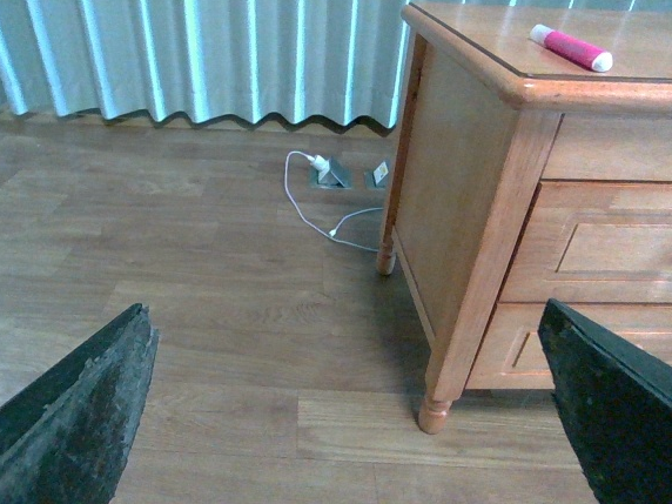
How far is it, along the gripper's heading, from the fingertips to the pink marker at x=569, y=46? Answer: around 0.361m
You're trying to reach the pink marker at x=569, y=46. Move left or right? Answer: right
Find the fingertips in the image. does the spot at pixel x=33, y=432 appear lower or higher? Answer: lower
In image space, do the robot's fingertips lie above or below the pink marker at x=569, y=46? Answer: below
